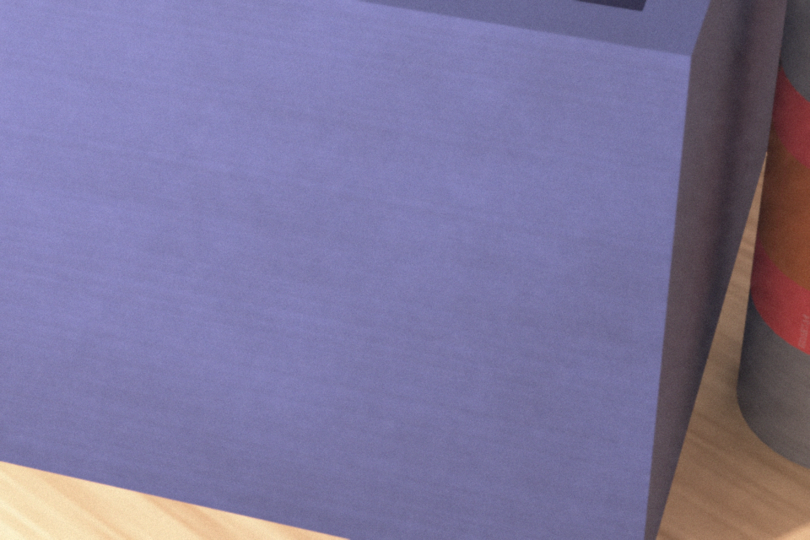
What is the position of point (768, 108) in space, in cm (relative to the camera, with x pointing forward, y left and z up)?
(66.3, -11.0, 4.9)

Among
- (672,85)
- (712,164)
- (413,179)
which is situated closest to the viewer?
(672,85)

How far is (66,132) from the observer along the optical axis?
0.505 m

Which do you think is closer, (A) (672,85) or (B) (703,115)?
(A) (672,85)

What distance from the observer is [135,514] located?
1.892ft

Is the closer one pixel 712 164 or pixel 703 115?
pixel 703 115

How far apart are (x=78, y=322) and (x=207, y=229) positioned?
2.13 inches

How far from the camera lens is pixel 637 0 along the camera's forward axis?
0.749m

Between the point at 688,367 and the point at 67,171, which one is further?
the point at 688,367

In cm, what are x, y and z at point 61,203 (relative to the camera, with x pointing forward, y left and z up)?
(52.1, 8.2, 1.6)

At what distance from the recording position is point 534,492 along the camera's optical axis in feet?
1.762

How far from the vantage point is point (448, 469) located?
541 millimetres

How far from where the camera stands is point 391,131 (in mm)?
476

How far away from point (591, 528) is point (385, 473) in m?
0.054

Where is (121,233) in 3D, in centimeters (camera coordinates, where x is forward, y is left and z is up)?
(52.1, 6.8, 0.9)

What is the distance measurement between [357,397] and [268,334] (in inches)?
1.06

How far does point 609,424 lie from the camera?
0.514m

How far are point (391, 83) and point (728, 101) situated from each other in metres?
0.107

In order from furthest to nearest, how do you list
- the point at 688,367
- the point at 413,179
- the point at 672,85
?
the point at 688,367, the point at 413,179, the point at 672,85

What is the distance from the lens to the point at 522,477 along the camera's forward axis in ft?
1.754

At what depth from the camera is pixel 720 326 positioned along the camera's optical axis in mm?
630

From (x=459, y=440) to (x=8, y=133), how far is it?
0.131m

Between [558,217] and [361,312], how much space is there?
61 millimetres
